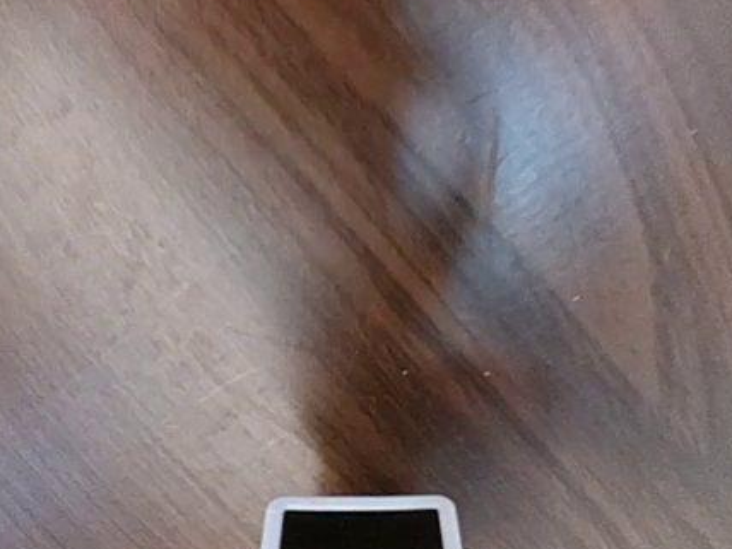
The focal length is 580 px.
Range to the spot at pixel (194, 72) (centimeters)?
9.4 cm
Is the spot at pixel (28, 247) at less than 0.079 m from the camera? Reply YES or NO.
NO
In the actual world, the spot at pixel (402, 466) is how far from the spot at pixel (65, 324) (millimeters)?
76 mm
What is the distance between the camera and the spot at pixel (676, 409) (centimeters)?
11.1 cm
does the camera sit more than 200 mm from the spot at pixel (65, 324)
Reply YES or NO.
NO
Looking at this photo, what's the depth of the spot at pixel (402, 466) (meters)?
0.115 m
